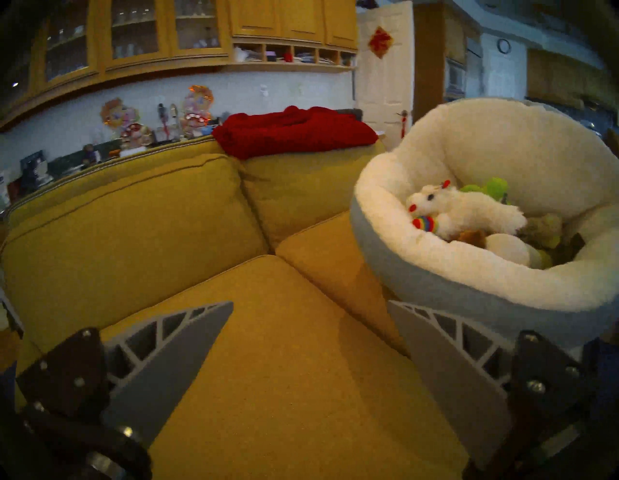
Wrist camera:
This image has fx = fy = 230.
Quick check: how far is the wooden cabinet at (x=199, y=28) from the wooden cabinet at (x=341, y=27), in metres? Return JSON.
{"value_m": 1.285}
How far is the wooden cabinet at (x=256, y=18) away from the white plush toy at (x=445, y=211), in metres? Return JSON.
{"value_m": 1.993}
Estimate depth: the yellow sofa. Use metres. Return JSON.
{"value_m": 0.296}
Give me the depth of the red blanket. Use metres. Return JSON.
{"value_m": 0.643}
